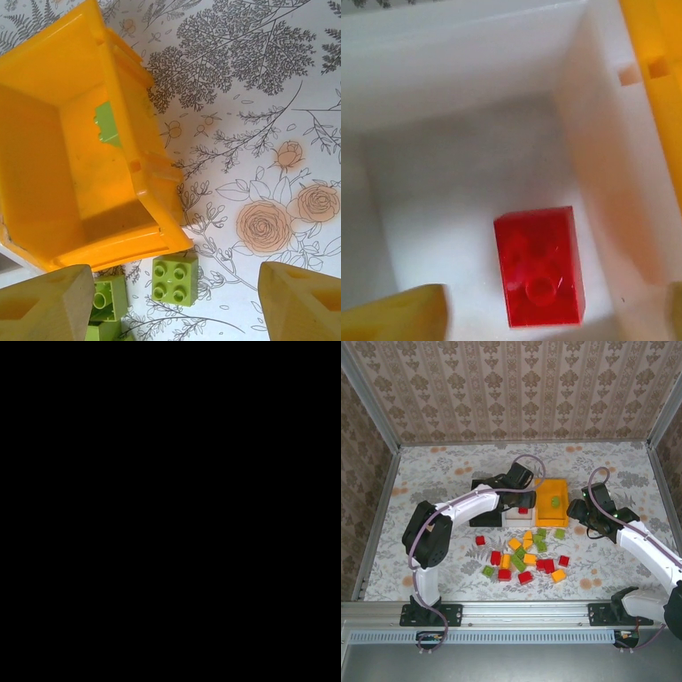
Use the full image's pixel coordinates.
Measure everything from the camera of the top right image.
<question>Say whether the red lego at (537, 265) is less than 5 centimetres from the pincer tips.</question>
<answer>yep</answer>
